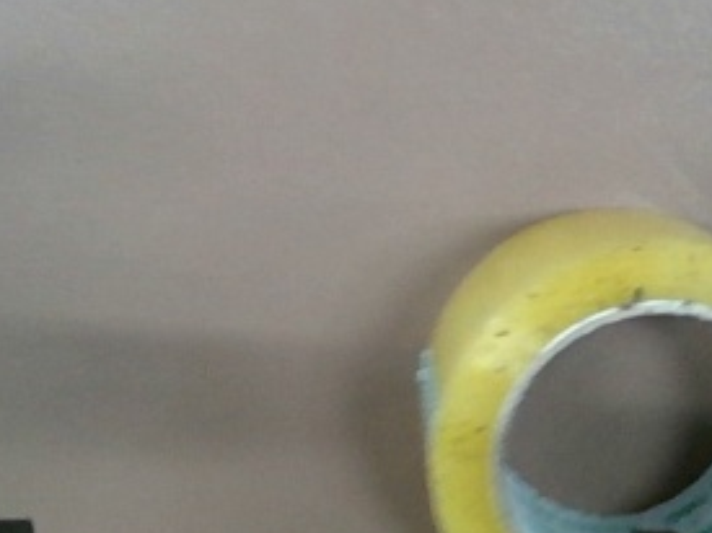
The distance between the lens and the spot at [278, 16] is 26.7 cm.
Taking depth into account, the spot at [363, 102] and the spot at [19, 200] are 9.9 cm apart.
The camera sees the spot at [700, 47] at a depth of 26.6 cm.
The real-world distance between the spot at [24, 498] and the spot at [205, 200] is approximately 10.3 cm.
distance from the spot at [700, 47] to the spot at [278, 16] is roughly 11.5 cm
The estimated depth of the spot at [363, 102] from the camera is 27.1 cm.
